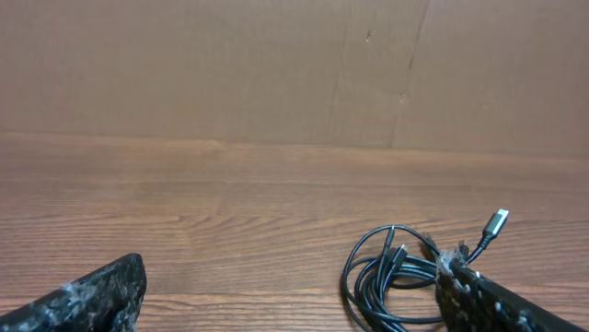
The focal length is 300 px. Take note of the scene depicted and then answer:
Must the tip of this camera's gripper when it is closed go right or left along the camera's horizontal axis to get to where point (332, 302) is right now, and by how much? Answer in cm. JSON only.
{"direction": "right", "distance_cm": 3.8}

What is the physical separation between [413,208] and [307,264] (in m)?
0.21

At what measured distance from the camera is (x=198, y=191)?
448 millimetres

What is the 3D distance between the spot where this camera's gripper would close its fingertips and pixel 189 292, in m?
0.24

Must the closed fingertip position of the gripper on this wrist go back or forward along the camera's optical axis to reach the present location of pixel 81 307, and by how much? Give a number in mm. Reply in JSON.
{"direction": "back", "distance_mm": 28}

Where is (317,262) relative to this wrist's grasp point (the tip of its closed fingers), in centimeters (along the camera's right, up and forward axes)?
(2.6, -7.7, 25.0)

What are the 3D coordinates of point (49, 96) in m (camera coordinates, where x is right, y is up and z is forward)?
(-0.453, 0.129, 0.544)

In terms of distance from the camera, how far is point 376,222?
422 mm

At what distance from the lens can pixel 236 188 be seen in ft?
1.53

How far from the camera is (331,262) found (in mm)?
348

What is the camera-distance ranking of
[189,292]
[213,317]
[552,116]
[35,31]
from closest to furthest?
[213,317], [189,292], [35,31], [552,116]

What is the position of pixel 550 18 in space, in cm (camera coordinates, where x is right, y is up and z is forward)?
(50.2, 29.0, 58.2)

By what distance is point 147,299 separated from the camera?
282 mm

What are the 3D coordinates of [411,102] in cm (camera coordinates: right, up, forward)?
(24.6, 13.5, 63.1)

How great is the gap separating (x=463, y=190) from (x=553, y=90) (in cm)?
36.5

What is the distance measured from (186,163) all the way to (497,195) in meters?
0.55

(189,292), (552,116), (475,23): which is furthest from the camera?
(552,116)

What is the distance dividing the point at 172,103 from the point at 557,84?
0.81 m

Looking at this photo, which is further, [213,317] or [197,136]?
[197,136]

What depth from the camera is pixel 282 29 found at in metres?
0.54

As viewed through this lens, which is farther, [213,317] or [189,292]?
[189,292]

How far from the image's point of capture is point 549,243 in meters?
0.42

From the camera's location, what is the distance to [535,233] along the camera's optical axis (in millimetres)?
434

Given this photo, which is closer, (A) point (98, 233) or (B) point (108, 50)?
(A) point (98, 233)

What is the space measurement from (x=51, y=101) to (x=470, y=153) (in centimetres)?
87.4

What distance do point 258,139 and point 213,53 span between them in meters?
0.19

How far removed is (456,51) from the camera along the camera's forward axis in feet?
1.94
